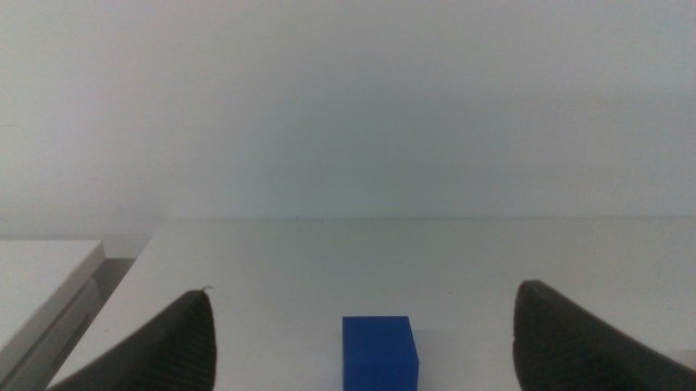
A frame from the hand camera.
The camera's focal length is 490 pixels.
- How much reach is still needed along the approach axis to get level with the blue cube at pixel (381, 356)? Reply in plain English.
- The approach-axis offset between the TCP and the blue cube at pixel (381, 356) is 6.5 inches.
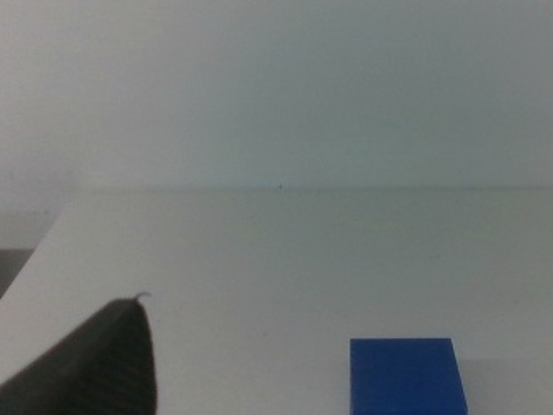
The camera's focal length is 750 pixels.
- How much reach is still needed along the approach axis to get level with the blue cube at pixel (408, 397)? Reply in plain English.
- The approach-axis offset between the TCP and the blue cube at pixel (408, 397) is 6.6 inches.
